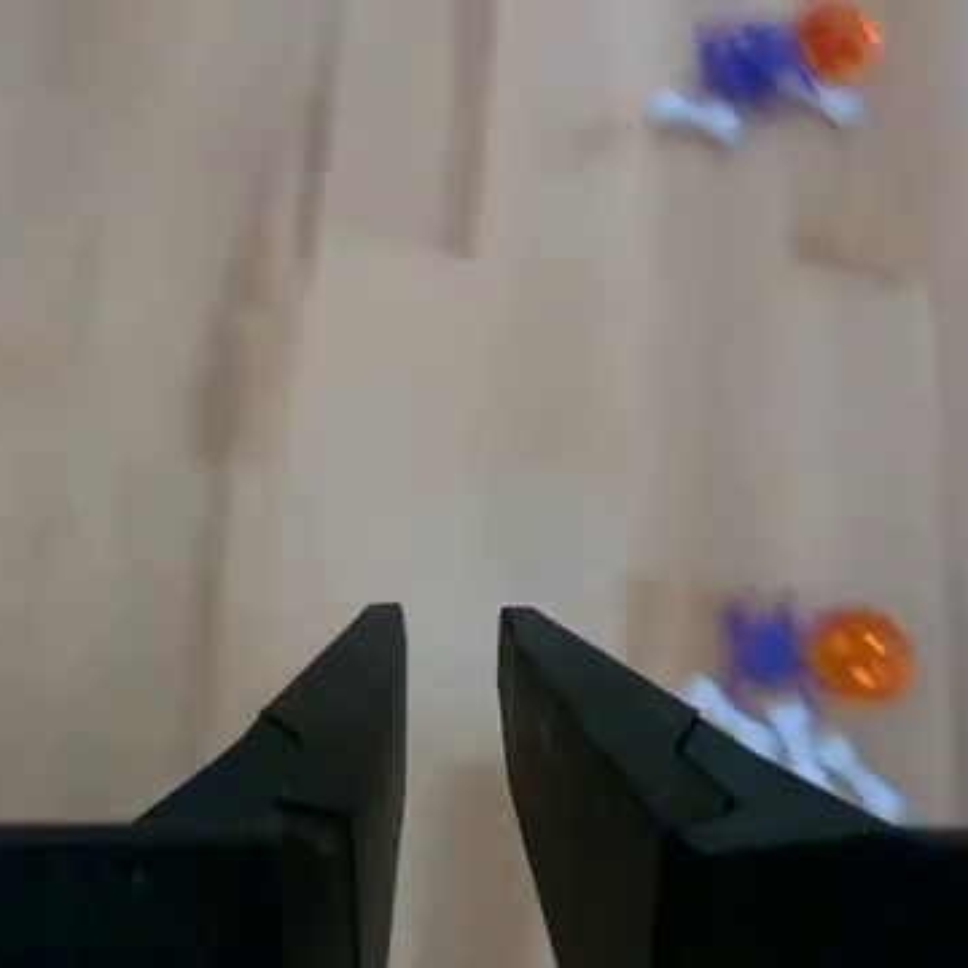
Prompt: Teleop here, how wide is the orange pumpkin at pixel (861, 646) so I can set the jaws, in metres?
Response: 0.025 m

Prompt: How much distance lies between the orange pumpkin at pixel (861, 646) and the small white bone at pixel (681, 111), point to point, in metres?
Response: 0.152 m

